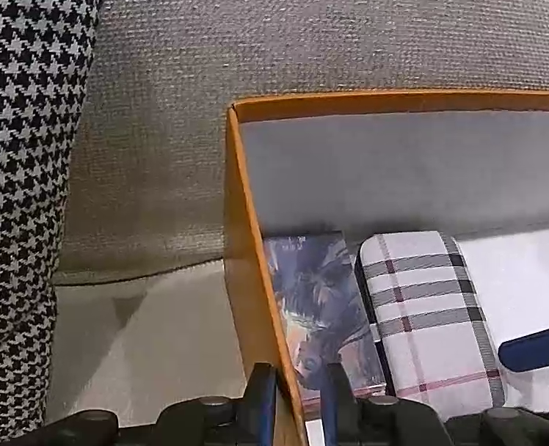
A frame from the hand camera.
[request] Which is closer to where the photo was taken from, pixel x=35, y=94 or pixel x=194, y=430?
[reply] Pixel x=194, y=430.
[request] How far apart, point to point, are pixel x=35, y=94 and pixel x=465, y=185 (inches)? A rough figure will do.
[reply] ~8in.
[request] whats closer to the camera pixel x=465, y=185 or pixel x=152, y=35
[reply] Pixel x=152, y=35.
